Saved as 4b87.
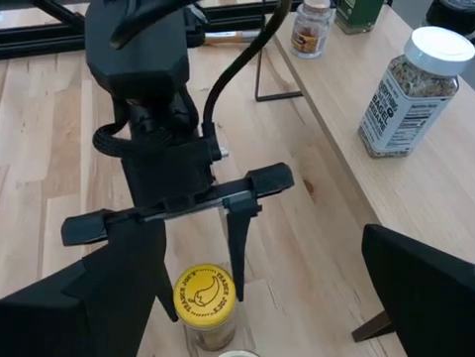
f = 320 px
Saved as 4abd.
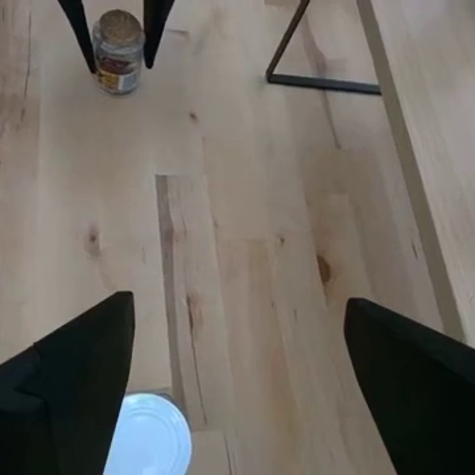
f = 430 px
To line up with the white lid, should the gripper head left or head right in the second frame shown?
left
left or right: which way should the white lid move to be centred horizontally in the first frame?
left
